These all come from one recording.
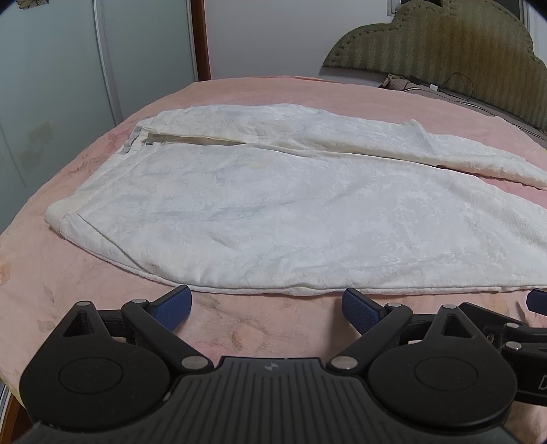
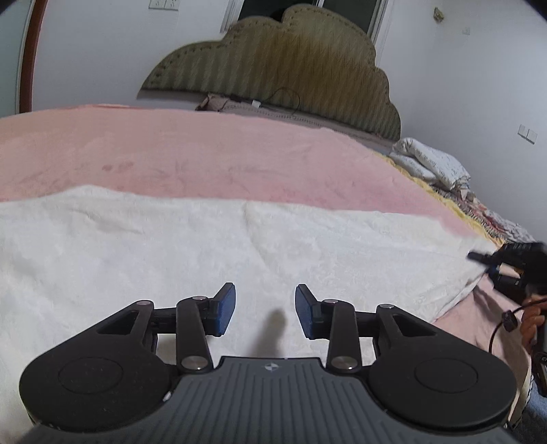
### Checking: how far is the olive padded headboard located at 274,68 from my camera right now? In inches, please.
49.3

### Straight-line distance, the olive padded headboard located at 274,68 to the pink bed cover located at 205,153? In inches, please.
46.1

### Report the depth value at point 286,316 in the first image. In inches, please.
6.8

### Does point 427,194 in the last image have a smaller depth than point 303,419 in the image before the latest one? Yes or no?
No

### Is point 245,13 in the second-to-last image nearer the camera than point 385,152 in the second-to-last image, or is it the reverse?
point 385,152 in the second-to-last image

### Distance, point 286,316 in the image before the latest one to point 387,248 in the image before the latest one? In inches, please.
4.2

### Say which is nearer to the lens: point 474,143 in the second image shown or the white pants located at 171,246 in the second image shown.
white pants located at 171,246 in the second image shown

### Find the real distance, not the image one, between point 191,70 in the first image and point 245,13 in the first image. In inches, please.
19.1

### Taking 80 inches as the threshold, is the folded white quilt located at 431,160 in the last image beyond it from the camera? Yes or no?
No

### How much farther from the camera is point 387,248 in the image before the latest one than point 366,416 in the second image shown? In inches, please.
6.5

